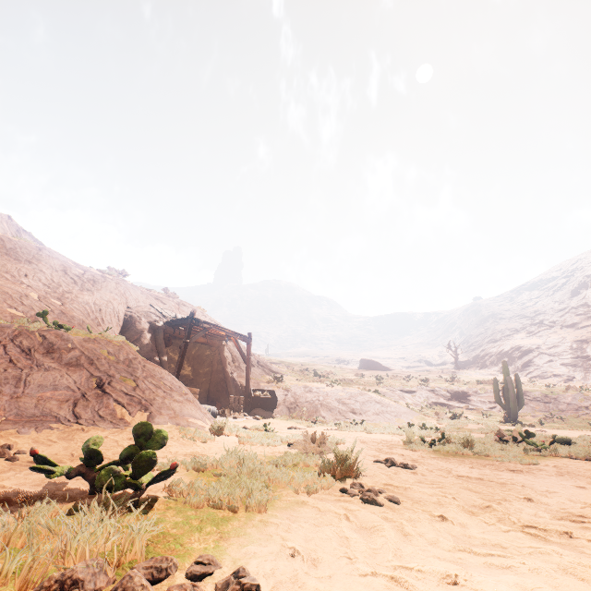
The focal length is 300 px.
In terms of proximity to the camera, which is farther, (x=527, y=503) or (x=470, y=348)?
(x=470, y=348)

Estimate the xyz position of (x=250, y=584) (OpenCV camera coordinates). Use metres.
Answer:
(-0.20, 1.27, 1.30)

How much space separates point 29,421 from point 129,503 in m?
5.02

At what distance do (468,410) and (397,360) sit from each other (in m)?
51.8

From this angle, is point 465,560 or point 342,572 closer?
point 342,572

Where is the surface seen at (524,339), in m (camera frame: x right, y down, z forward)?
(44.91, 8.62, 58.06)

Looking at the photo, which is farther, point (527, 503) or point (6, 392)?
point (6, 392)

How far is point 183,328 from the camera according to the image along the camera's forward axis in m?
17.1

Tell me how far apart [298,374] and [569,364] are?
43.1 metres

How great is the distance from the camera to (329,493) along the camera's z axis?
2.98 metres

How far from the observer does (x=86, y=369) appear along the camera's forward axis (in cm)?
737

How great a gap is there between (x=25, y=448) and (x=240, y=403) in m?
11.1

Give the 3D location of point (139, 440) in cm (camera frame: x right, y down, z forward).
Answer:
(-145, 135, 275)

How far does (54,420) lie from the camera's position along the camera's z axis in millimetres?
5762

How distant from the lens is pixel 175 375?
44.6 feet

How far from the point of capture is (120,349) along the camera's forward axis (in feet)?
29.0

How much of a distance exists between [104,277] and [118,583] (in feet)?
59.0

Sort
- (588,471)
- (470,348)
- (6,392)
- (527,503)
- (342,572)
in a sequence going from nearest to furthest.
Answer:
(342,572) < (527,503) < (588,471) < (6,392) < (470,348)

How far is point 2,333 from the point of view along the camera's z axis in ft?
23.1

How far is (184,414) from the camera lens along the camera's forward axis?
755cm

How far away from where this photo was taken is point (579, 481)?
4039mm

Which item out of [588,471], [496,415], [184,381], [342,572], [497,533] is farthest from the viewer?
[496,415]

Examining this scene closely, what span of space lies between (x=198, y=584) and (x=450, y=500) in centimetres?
263
